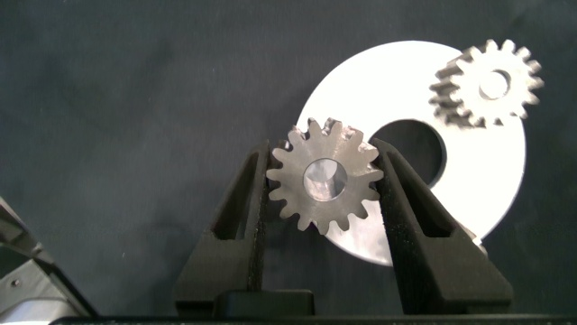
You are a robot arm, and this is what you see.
pixel [301, 212] vs pixel [334, 236] closest - Pixel [301, 212]
pixel [549, 23] to the round silver base plate seen at [469, 195] dist - 10 cm
line length pixel [535, 289] to pixel [334, 236] - 13 cm
the round silver base plate seen at [469, 195] depth - 17 cm
depth of pixel [128, 259] - 22 cm
pixel [518, 17] depth value - 16 cm
